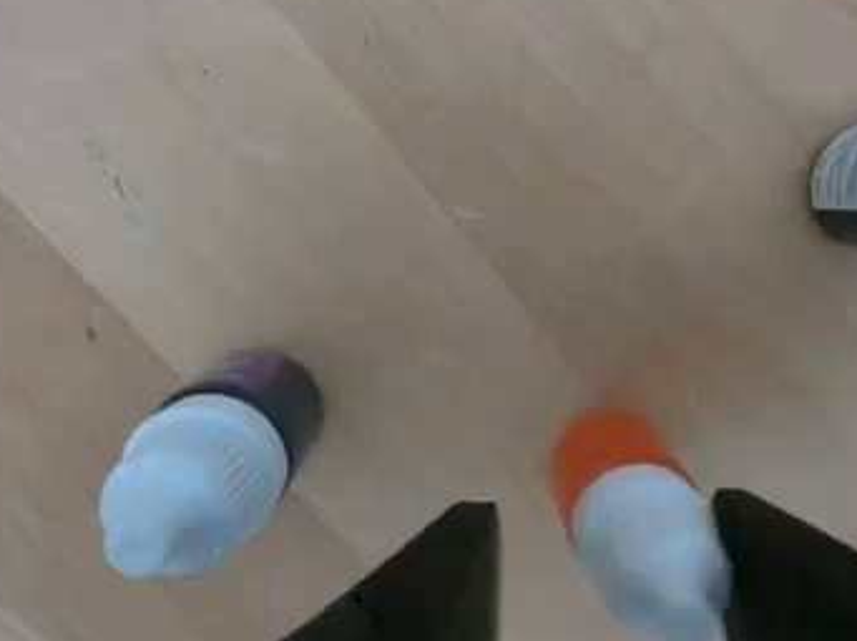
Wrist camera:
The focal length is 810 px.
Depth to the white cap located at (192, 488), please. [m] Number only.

0.091

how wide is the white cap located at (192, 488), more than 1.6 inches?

No.

